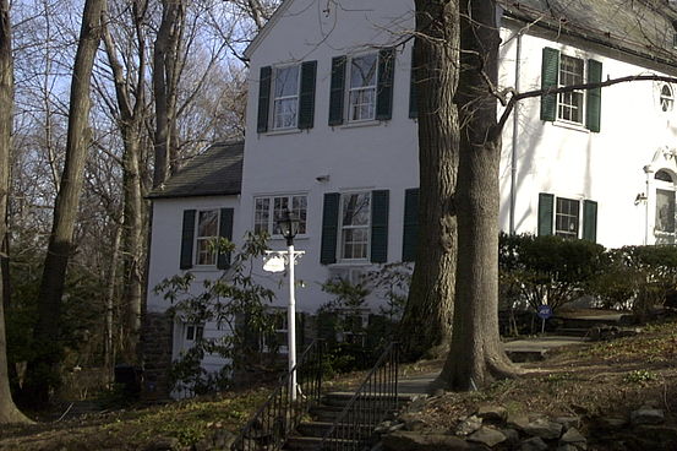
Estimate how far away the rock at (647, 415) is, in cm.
919.1
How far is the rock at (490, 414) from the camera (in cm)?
970.3
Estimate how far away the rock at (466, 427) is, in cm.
962.1
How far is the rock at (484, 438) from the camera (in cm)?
941.4
